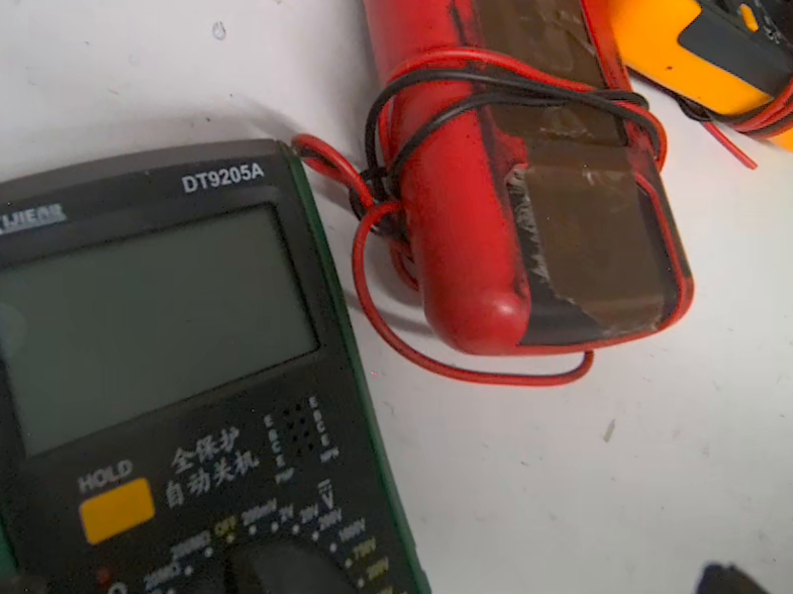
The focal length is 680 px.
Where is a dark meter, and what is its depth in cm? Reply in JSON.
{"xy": [144, 372], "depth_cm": 13.9}
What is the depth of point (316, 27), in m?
0.216
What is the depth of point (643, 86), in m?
0.279
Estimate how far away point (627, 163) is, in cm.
19.8
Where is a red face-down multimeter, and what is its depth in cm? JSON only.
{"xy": [515, 140], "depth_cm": 17.6}
